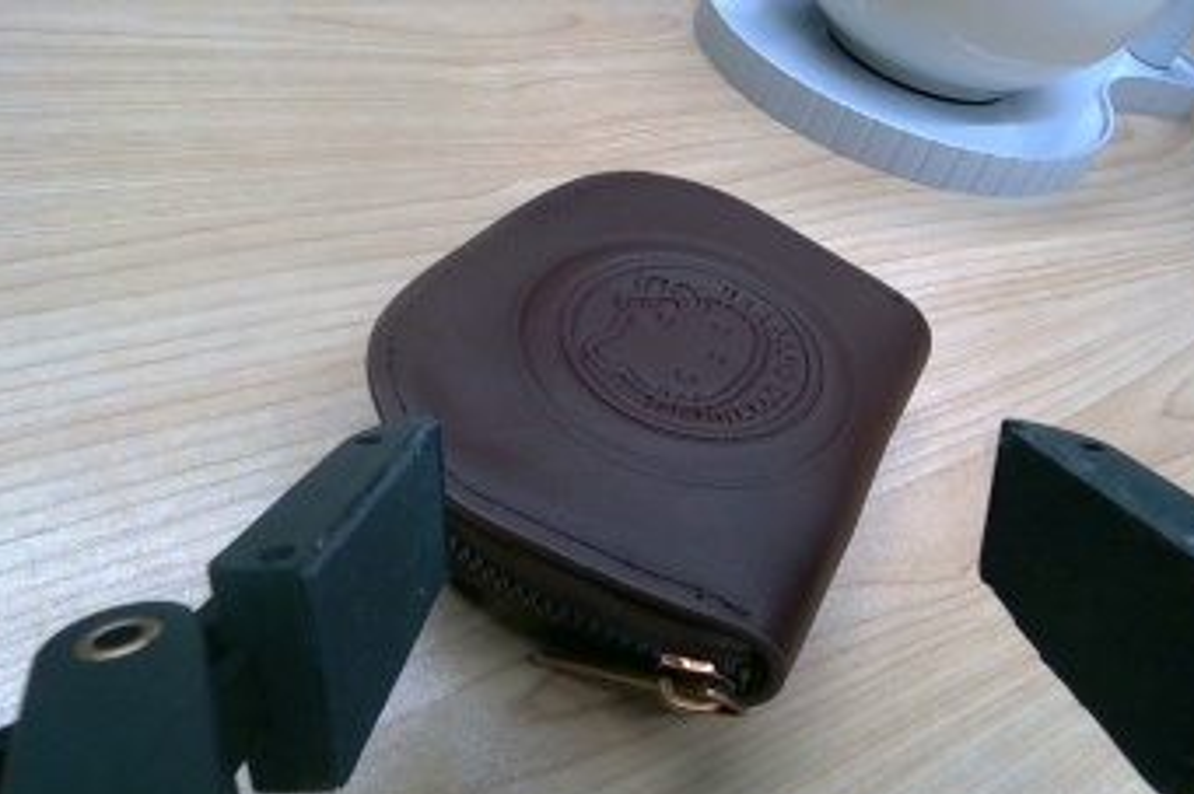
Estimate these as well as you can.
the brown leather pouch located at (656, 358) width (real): 84 mm.
